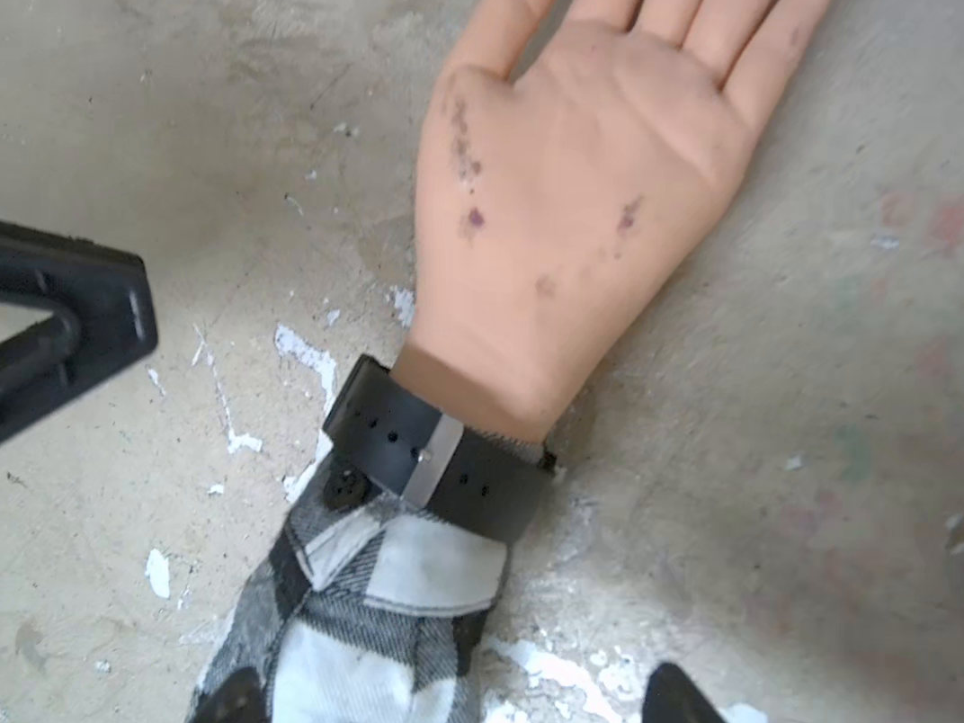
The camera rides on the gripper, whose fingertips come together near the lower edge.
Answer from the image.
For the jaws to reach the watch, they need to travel 2 millimetres left, 4 millimetres up and 52 millimetres forward.
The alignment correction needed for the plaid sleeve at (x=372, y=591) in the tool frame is 19 millimetres left and 23 millimetres down.
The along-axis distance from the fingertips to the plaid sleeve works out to 42 millimetres.
